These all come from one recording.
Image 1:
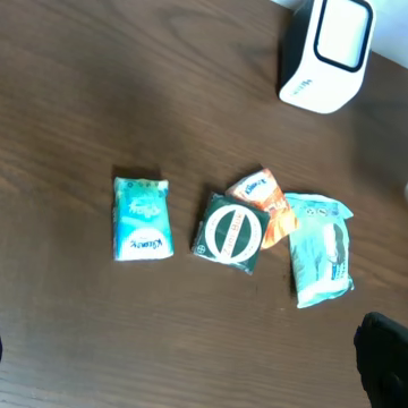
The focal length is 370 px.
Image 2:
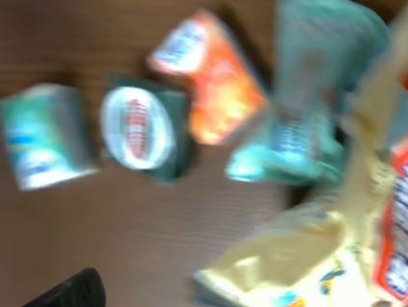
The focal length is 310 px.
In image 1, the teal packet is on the right.
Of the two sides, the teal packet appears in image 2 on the left.
